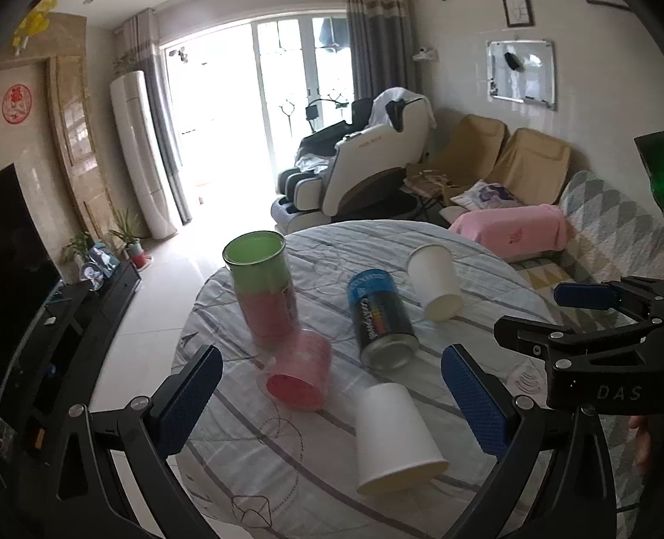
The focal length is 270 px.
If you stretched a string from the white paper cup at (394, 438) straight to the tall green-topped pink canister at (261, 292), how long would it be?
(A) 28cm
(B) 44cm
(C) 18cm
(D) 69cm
C

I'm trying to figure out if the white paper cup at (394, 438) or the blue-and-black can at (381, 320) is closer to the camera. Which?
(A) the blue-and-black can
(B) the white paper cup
B

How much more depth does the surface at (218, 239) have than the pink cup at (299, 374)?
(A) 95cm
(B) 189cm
B

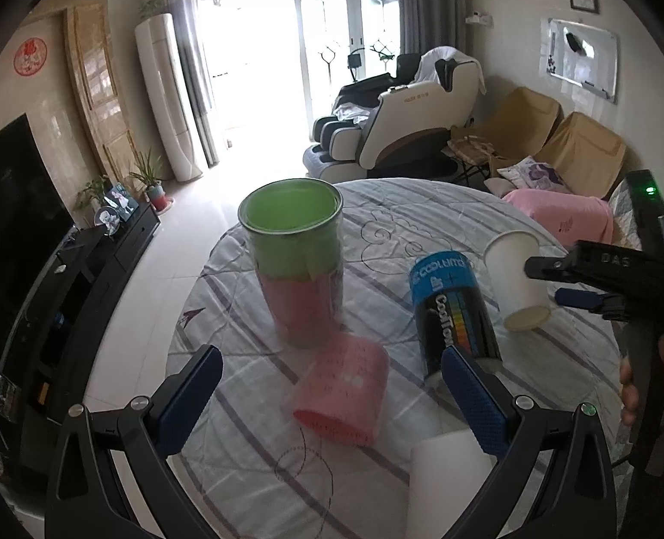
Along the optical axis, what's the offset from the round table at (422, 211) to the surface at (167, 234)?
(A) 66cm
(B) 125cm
B

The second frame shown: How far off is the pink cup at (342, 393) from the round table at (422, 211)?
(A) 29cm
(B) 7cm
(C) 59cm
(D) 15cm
A

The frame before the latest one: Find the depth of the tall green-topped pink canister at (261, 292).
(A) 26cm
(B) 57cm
A

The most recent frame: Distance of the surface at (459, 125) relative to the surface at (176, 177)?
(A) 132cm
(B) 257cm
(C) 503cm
B

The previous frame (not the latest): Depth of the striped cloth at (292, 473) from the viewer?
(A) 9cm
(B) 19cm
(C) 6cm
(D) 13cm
B

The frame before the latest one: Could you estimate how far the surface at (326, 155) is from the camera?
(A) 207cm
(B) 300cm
A

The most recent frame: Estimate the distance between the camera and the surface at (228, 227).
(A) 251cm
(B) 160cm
B

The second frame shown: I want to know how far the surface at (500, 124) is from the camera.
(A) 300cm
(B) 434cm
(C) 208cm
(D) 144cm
D

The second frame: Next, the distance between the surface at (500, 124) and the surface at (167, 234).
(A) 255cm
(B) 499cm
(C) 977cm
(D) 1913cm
A

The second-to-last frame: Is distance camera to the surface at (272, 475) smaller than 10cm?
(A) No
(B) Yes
A

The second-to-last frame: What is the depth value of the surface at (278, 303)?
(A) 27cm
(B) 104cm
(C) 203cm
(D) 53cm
A

